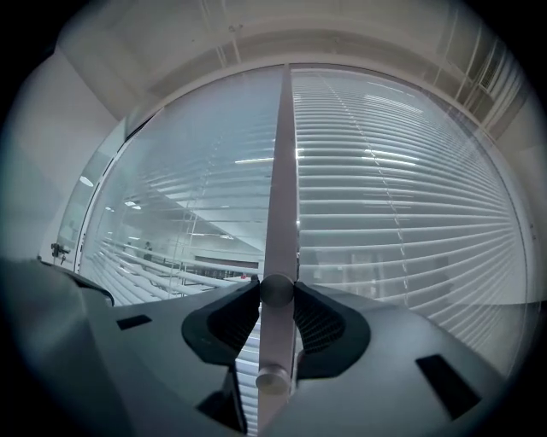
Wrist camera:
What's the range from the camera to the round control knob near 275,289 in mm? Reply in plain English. It's 106 millimetres away.
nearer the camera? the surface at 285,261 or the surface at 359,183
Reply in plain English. the surface at 285,261
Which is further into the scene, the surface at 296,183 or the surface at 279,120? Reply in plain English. My answer is the surface at 279,120.
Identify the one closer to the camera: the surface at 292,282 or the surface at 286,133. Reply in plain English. That would be the surface at 292,282.
